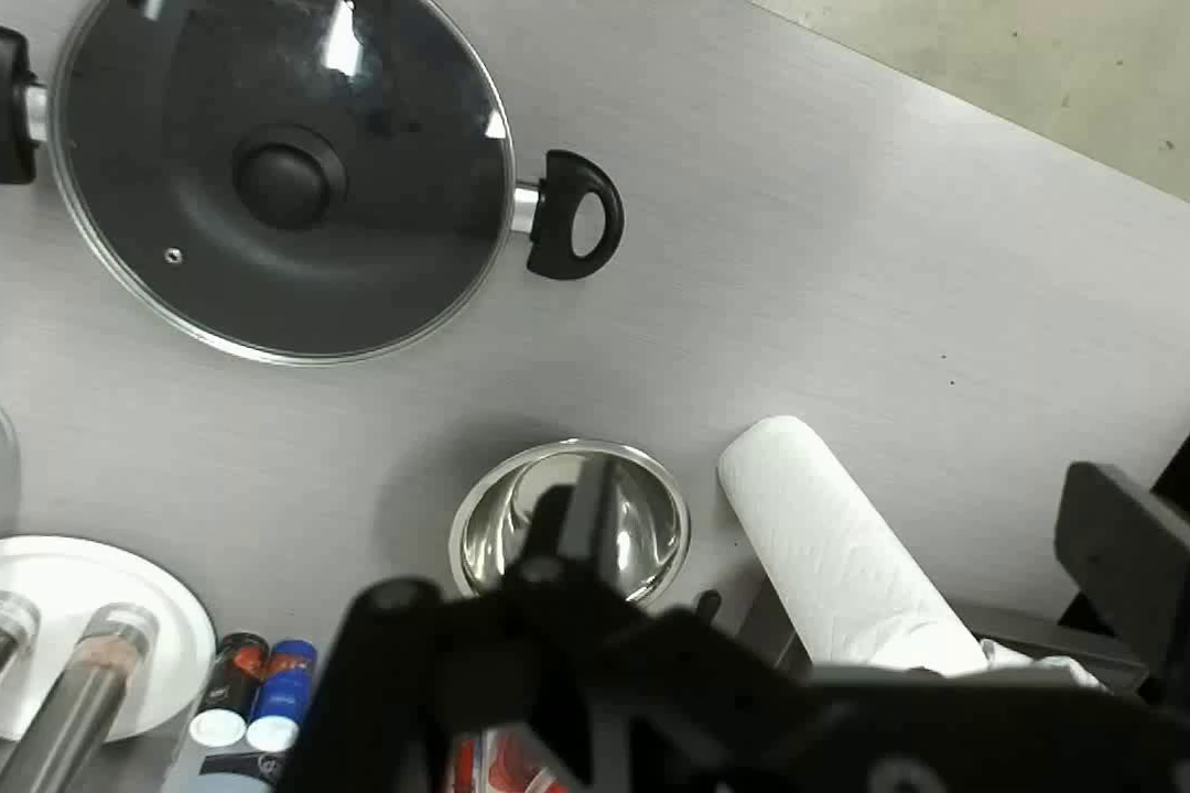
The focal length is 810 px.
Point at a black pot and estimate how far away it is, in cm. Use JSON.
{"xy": [272, 133], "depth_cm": 41.4}
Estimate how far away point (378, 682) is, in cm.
9.2
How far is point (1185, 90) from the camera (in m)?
1.521
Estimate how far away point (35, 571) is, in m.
0.637
